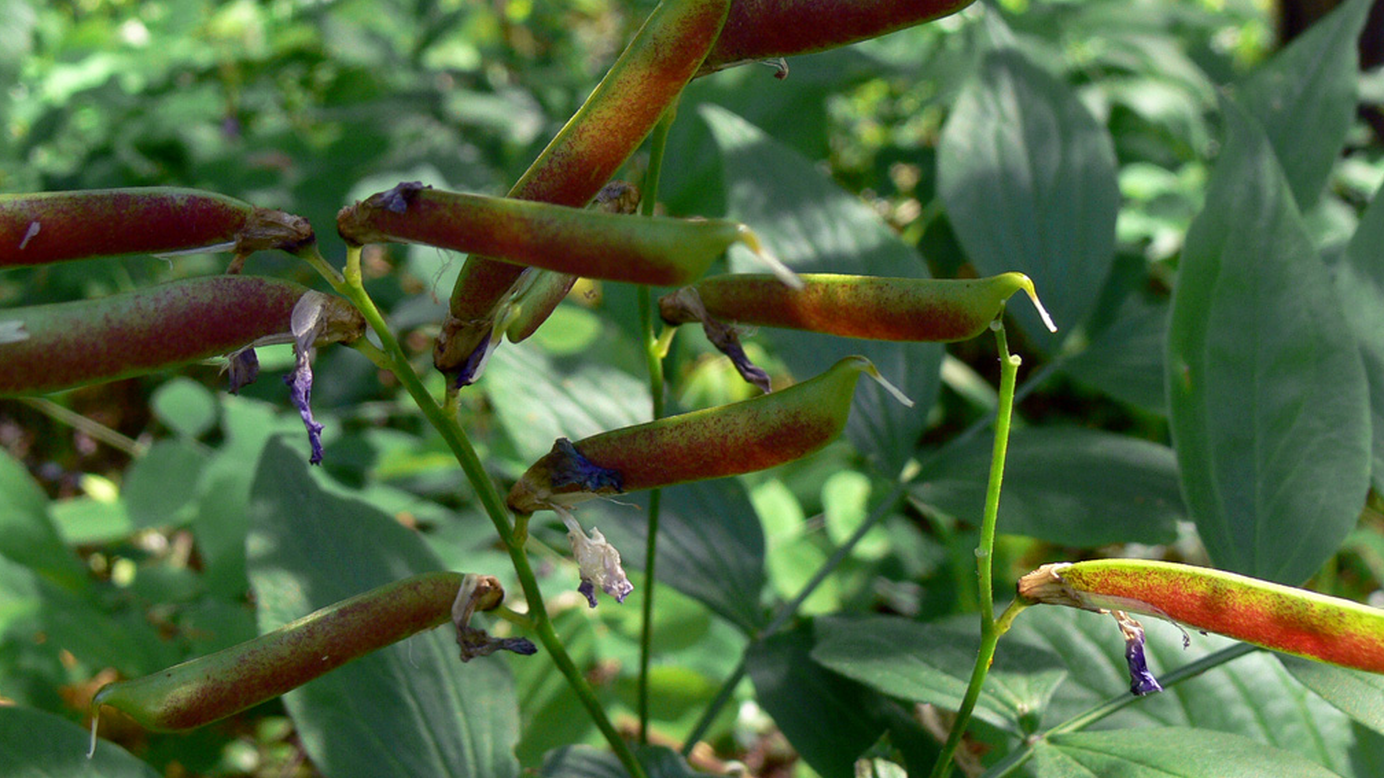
### What's nearer the camera in this picture, the spot at (x=341, y=539) or the red and green seed pod at (x=26, y=227)? Reply in plain English.
The red and green seed pod at (x=26, y=227), by the look of it.

### Check whether the distance from the camera to the broad green leaf at (x=1263, y=378) exceeds 400 millimeters. True or false?
False.

### Is the spot at (x=30, y=224) farther from the camera than the spot at (x=422, y=704)? True or false?
False.

### what depth is the spot at (x=1381, y=272) at
No need to be exact. Reply in plain English.
It's 198 millimeters away.

### Between the red and green seed pod at (x=26, y=227) and the broad green leaf at (x=1263, y=378), how far is it? No need to be exact. Reply in plain English.
roughly 130 millimeters

### Give me the direct distance from the spot at (x=341, y=539) to the spot at (x=422, y=704). No need to be exact. Reply in plain English.
About 23 millimeters.

### Give an estimate of the distance between the spot at (x=1381, y=272) and the spot at (x=30, y=224). No need to be exact. Reply in plain English.
~150 millimeters

